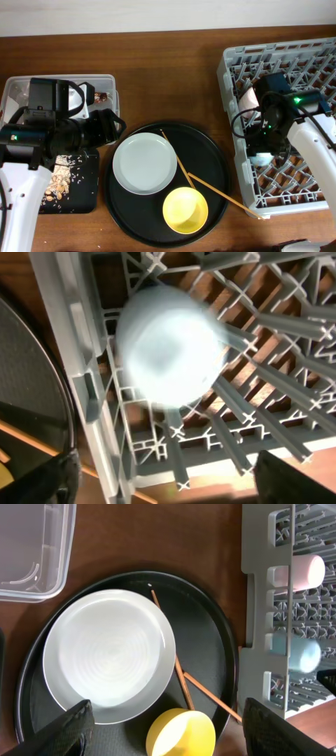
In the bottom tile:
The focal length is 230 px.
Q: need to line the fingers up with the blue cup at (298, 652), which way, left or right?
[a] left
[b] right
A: [b]
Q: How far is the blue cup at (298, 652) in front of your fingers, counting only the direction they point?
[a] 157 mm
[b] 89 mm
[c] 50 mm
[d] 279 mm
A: [d]
